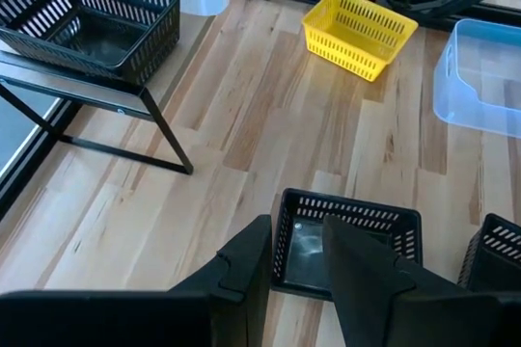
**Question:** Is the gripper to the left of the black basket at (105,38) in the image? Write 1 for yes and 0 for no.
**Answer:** 0

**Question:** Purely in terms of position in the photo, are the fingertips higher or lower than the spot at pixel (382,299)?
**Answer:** The fingertips are higher in the photo.

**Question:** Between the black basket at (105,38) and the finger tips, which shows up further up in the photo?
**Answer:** In the photo, the black basket at (105,38) appears further up.

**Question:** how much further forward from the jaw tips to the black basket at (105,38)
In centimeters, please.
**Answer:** 26.4 centimeters or so.

